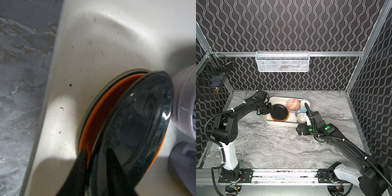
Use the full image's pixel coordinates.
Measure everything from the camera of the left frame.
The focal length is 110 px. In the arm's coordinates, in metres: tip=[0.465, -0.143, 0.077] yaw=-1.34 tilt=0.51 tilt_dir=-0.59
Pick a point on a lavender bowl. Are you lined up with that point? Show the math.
Lavender bowl: at (184, 101)
Going straight down, the gripper lands at: (79, 126)
Gap right in the image ~ 0.129 m
Gap up in the image ~ 0.032 m
Image right, in the arm's axes = (cos(yaw), sin(yaw)) = (cos(-1.34), sin(-1.34)) = (0.229, -0.973)
Image up, in the arm's axes = (-sin(yaw), cos(yaw)) = (0.973, 0.229)
Move = gap right * image right + gap up * image up = 0.129 * (0.229, -0.973) + 0.032 * (0.973, 0.229) = (0.061, -0.118) m
New position = tip + move = (0.465, -0.143) + (0.061, -0.118) = (0.526, -0.261) m
Distance to move = sqrt(0.061**2 + (-0.118)**2) = 0.133 m
Lined up (within 0.02 m)? 0.133 >= 0.02, so no
